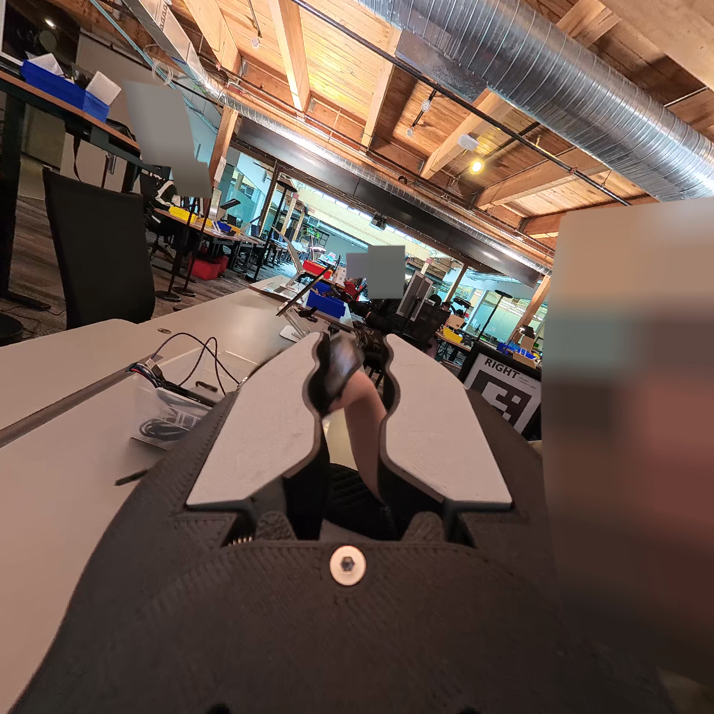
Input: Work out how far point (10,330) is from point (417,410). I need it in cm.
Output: approx 229 cm
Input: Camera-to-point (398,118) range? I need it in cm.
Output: Estimated at 470 cm.
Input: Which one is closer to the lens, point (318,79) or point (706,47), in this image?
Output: Point (706,47) is closer.
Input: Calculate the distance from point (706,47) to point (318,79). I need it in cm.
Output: Just about 476 cm.
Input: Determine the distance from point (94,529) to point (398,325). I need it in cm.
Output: Around 214 cm, point to point.
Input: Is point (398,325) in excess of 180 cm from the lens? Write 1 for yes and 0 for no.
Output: 1
